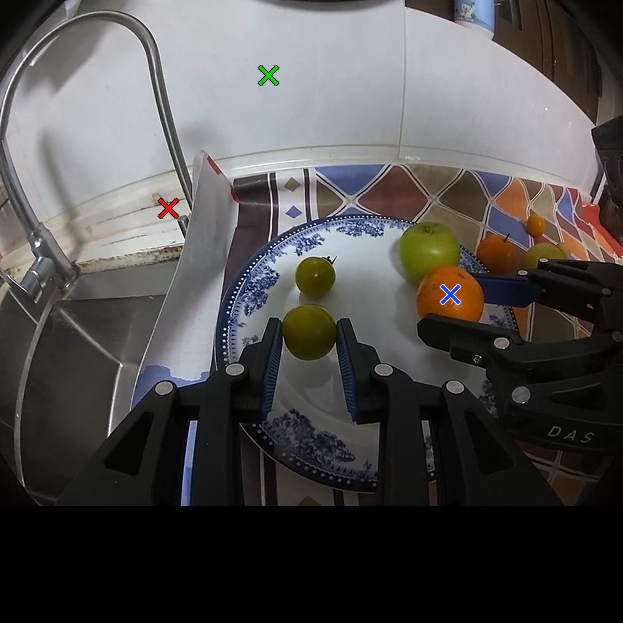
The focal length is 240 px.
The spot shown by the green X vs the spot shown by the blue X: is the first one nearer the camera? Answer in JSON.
{"answer": false}

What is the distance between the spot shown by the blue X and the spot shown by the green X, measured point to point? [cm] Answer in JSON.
{"answer_cm": 25.0}

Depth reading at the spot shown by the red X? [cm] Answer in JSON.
{"answer_cm": 26.3}

